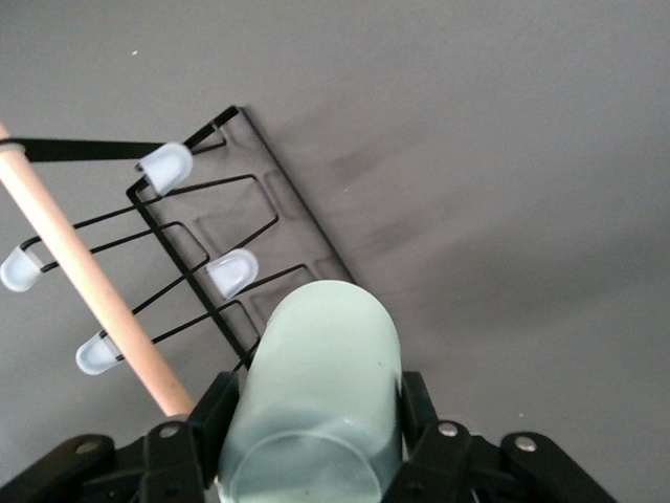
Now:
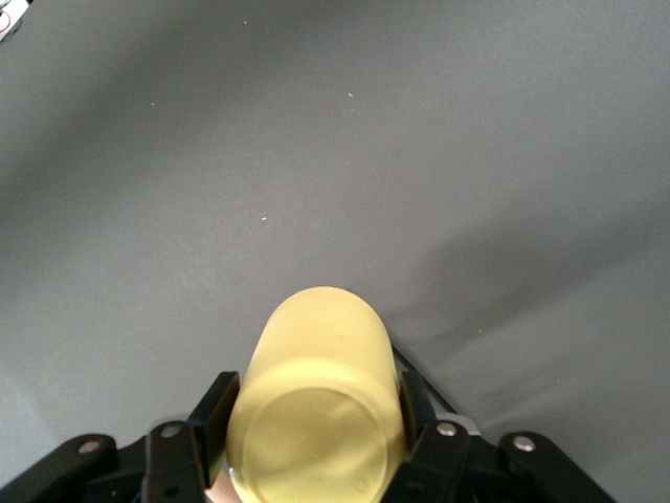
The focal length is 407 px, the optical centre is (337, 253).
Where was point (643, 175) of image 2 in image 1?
[511, 33]
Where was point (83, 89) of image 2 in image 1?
out of view
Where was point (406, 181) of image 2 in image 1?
[283, 21]
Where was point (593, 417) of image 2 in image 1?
[444, 282]
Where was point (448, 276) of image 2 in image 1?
[318, 127]
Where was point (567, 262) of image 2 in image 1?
[434, 120]
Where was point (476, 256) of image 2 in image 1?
[347, 107]
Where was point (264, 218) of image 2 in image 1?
[135, 51]
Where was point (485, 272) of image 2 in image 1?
[354, 126]
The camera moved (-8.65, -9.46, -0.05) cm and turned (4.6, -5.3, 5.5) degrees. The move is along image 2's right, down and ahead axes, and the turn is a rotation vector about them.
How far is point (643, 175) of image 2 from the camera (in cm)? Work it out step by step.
Same point in image 1: (511, 33)
Lens distortion: small
With the camera's turn undone = (511, 33) rotated by (-4.6, 5.3, -5.5) degrees = (528, 48)
Disparity in y = 48 - 175 = -127 px
Pixels from centre = 48 - 253 = -205 px
Depth = (focal length × move down - pixels from centre × move ahead) / disparity = (407 × (-9.46) - (-205) × (-0.05)) / (-127) = (-3850.22 - 10.25) / (-127) = -3860.47 / (-127) = 30.4 cm
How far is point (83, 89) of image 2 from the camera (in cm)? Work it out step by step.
Same point in image 1: out of view, so can't triangulate
Estimated depth ≈ 38.4 cm
